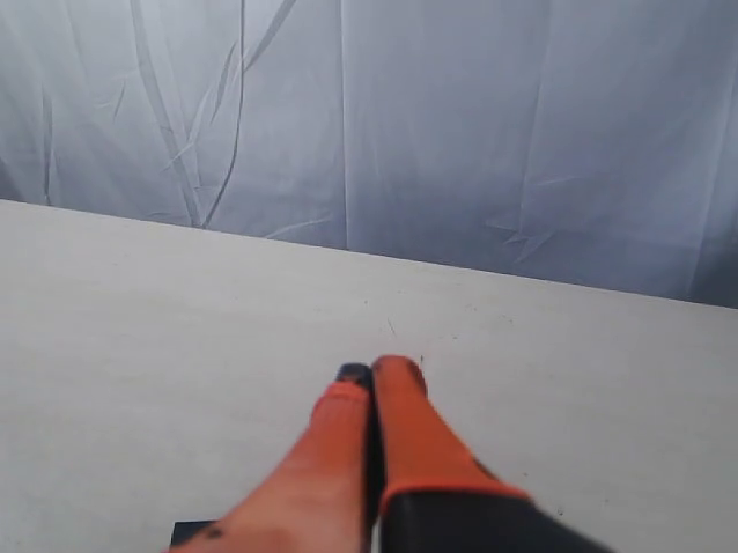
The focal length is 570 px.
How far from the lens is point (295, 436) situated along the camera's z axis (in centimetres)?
49.0

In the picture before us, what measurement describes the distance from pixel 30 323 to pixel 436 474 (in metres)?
0.659

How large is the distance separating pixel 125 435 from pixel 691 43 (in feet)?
2.249

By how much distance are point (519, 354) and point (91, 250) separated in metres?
0.556

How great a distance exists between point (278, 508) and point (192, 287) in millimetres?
645

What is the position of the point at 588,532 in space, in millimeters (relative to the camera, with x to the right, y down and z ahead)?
(156, 182, 419)

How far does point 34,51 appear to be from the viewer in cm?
88.8

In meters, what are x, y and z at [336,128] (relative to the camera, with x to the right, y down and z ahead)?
(-0.047, -0.211, 0.806)

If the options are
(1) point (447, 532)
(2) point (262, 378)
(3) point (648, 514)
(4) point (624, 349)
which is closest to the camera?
(1) point (447, 532)

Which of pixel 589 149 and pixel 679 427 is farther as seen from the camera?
pixel 589 149

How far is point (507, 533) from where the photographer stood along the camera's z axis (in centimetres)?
6.4

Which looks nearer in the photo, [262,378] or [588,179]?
[262,378]

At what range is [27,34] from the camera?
0.871 m

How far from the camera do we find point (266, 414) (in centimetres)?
51.2

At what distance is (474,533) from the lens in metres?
0.064

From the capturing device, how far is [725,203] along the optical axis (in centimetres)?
68.8

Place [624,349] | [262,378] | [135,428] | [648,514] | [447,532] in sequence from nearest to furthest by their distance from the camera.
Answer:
[447,532] < [648,514] < [135,428] < [262,378] < [624,349]

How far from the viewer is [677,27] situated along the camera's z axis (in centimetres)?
60.7

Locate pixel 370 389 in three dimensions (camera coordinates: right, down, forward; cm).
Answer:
(0.0, 2.1, 10.5)

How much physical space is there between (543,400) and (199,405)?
12.24 inches

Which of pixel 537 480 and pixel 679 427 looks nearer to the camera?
pixel 537 480

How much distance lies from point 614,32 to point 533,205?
9.06 inches

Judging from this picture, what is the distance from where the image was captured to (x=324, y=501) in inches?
2.78
